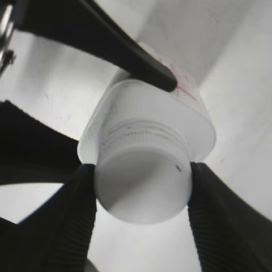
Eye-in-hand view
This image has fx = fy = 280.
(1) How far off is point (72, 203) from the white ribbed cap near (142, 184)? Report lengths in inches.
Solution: 1.1
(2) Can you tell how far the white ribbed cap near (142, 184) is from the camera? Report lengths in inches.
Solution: 4.1
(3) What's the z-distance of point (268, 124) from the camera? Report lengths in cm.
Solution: 21.8
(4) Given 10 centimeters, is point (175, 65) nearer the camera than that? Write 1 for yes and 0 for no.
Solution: 0
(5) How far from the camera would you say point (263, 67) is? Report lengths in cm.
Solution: 19.9
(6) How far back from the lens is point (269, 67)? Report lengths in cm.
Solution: 19.9
